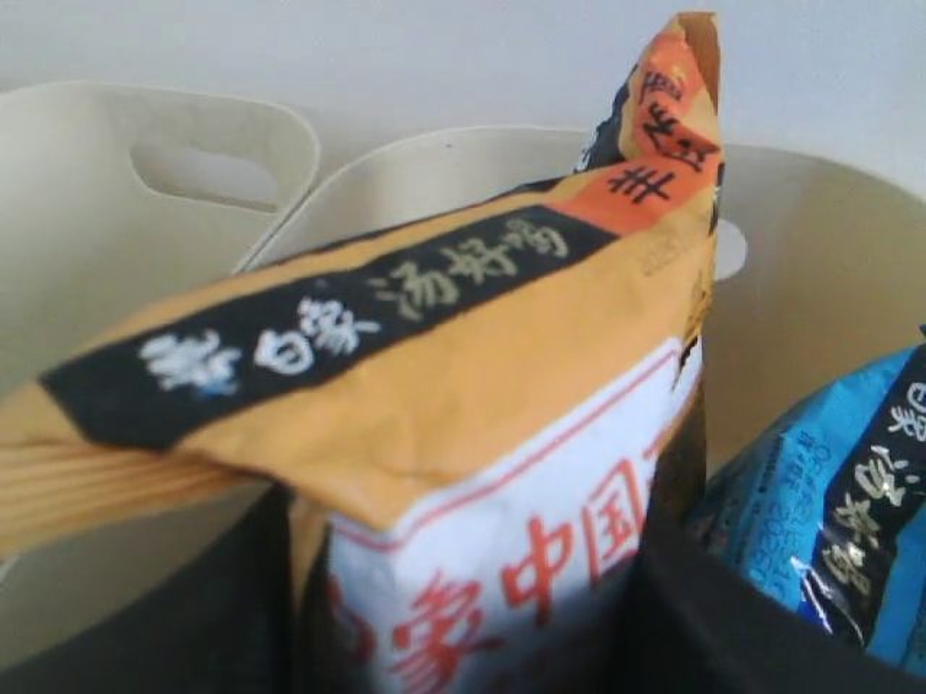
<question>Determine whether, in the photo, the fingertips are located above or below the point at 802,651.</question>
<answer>Above</answer>
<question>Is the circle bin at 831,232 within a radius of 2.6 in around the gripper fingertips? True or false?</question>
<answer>False</answer>
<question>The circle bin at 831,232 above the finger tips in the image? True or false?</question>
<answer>True</answer>
